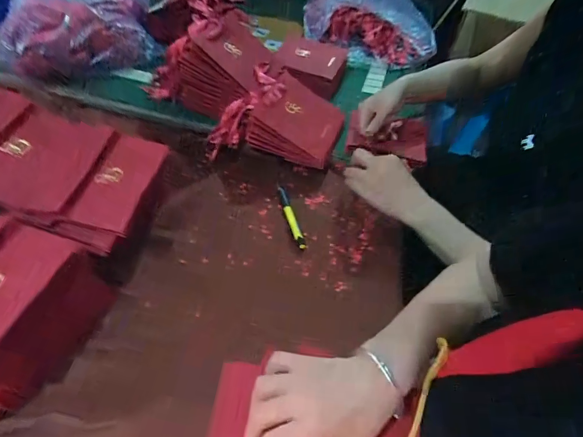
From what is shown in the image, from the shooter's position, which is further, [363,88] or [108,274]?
[363,88]

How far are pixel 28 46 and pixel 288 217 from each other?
58.4 centimetres

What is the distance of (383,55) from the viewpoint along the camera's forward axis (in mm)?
898

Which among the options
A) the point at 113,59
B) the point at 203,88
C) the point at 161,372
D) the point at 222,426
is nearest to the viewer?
the point at 222,426

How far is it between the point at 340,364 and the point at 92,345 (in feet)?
0.90

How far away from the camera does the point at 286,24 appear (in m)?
0.95

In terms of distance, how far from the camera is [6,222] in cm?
34.8

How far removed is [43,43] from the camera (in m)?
0.63

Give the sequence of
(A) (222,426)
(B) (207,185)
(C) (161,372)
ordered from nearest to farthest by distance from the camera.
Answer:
1. (A) (222,426)
2. (C) (161,372)
3. (B) (207,185)

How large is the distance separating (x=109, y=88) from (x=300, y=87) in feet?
1.36

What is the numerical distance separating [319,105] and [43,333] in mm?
550

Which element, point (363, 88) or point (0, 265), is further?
point (363, 88)

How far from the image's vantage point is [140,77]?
701 millimetres

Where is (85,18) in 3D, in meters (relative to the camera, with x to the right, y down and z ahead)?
(-0.410, -0.399, 0.671)

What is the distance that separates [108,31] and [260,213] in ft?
1.65

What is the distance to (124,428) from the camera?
0.33m

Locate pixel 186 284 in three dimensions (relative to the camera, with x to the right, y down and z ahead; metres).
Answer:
(-0.135, 0.085, 0.434)

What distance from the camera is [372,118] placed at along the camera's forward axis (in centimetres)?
57.8

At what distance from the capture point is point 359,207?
520 millimetres

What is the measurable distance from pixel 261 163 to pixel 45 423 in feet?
1.43

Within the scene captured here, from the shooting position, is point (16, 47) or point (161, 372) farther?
point (16, 47)

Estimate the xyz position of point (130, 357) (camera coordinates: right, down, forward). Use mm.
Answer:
(-181, 156, 379)

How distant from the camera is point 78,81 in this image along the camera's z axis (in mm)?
682
